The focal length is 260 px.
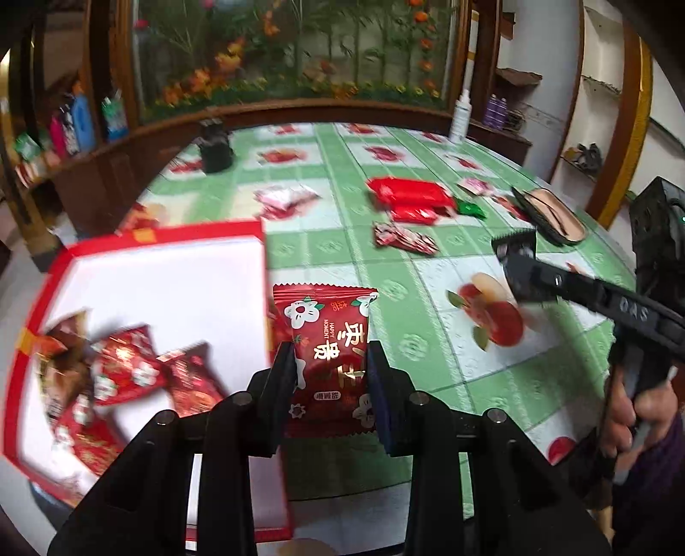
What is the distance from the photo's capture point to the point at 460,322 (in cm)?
20.9

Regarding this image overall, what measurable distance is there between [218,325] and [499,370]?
23.0cm

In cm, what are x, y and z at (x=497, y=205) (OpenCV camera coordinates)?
(28.9, -12.8, 37.5)

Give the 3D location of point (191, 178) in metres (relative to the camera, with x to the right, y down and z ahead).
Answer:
(-0.246, -0.182, 0.399)

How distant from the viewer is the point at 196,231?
0.245 metres

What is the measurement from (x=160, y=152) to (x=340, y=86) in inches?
40.09

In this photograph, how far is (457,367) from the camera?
17.9 centimetres

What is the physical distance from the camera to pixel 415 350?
0.626 ft

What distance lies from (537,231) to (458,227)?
17.9 cm

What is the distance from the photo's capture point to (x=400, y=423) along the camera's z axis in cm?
7.1

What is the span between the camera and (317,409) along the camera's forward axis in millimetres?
106

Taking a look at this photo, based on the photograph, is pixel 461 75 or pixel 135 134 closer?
pixel 135 134

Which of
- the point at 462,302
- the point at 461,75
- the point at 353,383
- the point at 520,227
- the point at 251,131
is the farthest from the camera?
the point at 461,75

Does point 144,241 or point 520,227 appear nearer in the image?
point 144,241

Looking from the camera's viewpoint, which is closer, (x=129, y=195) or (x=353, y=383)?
(x=353, y=383)

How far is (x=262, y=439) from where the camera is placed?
0.214 feet

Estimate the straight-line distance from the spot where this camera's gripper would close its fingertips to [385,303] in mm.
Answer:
104

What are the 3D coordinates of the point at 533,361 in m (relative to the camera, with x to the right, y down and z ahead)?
(0.184, 0.073, 0.178)

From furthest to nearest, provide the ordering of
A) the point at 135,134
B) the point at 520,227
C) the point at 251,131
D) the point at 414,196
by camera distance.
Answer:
the point at 135,134, the point at 251,131, the point at 520,227, the point at 414,196

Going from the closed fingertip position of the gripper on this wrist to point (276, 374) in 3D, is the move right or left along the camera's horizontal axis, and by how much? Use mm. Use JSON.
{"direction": "left", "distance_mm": 20}

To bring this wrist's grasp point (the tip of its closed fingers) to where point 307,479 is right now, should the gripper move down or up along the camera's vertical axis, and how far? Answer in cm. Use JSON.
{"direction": "down", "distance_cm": 8.4}

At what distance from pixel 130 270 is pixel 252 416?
0.799ft

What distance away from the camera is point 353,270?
249mm

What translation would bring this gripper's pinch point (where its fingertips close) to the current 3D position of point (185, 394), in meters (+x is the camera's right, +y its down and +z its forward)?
(-0.090, 0.037, 0.006)

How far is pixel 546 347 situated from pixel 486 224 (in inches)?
8.00

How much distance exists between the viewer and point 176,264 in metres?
0.233

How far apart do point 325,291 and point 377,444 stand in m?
0.105
